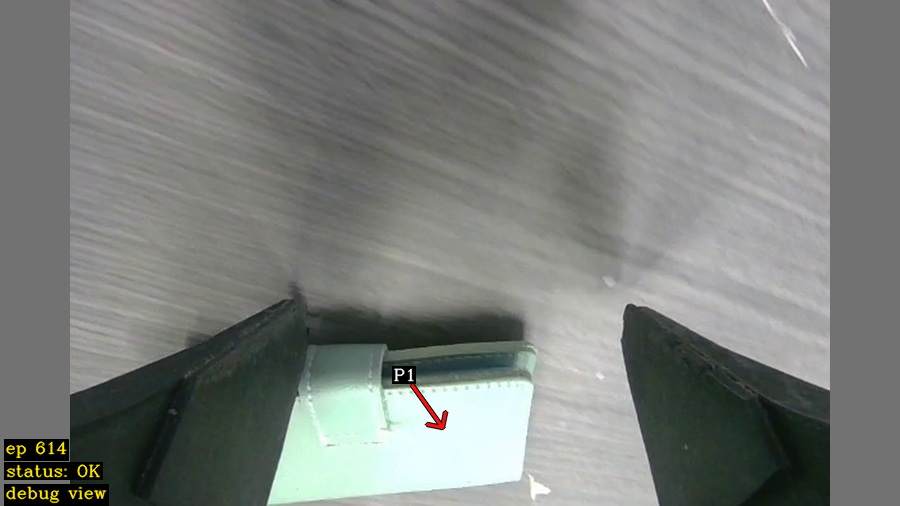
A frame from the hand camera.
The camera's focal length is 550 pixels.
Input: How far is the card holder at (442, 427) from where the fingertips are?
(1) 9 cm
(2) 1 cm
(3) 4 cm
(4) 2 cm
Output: (3) 4 cm
